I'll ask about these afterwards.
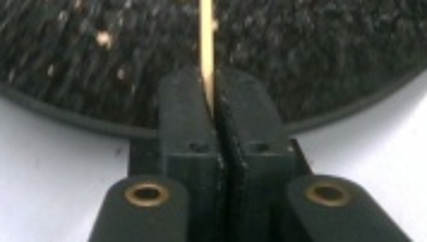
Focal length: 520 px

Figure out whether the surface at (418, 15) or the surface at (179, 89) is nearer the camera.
Between the surface at (179, 89) and the surface at (418, 15), the one closer to the camera is the surface at (179, 89).
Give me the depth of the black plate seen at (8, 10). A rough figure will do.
The z-distance from the camera to the black plate seen at (8, 10) is 15 cm.
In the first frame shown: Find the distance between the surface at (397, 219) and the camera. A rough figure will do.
The distance from the camera to the surface at (397, 219) is 16 cm.
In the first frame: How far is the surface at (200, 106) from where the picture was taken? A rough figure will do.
The picture puts the surface at (200, 106) at a depth of 9 cm.
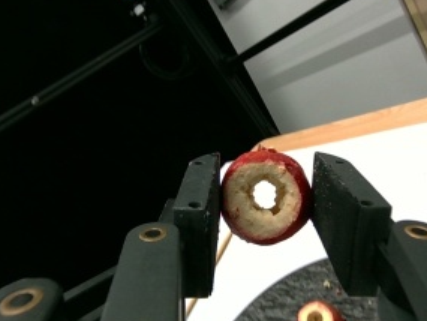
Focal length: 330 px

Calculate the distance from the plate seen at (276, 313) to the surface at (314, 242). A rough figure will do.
The straight-line distance between the plate seen at (276, 313) and the surface at (314, 242) is 9 cm.
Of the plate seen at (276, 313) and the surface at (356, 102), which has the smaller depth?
Comparing how far the plate seen at (276, 313) and the surface at (356, 102) are from the camera, the nearer is the plate seen at (276, 313).
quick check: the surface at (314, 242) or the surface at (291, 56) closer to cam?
Depth-wise, of the surface at (314, 242) and the surface at (291, 56), the nearer is the surface at (314, 242).
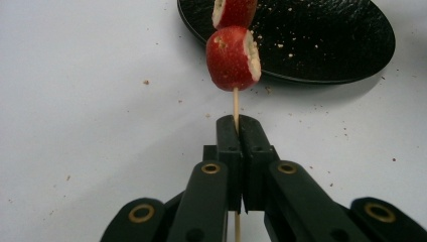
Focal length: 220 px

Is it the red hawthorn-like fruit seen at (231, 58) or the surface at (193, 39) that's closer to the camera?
Checking the red hawthorn-like fruit seen at (231, 58) against the surface at (193, 39), the one with less depth is the red hawthorn-like fruit seen at (231, 58).
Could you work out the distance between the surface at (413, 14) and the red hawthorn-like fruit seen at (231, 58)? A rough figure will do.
The vector from the surface at (413, 14) to the red hawthorn-like fruit seen at (231, 58) has a length of 33 cm.
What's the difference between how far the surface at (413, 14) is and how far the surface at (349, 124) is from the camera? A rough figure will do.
The offset in depth of the surface at (413, 14) relative to the surface at (349, 124) is 11 cm.
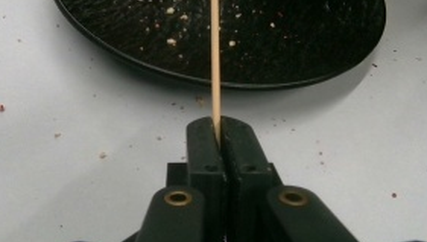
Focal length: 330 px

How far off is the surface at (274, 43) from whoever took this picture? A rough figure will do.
The scene depth at the surface at (274, 43) is 19 cm.
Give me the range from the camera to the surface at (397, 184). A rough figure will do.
The camera's distance to the surface at (397, 184) comes out to 16 cm.
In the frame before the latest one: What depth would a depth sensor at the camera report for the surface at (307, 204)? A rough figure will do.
The distance from the camera to the surface at (307, 204) is 5 cm.
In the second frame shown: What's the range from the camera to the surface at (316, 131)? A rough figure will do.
The scene depth at the surface at (316, 131) is 54 cm.
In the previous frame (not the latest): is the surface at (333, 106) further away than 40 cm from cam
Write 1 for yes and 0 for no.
0
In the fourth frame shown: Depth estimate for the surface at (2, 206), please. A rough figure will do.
From the lens, the surface at (2, 206) is about 12 cm away.
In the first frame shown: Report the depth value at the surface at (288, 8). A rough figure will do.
The estimated depth of the surface at (288, 8) from the camera is 17 cm.
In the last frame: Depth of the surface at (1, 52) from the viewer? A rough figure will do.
Judging by eye, the surface at (1, 52) is 17 cm from the camera.
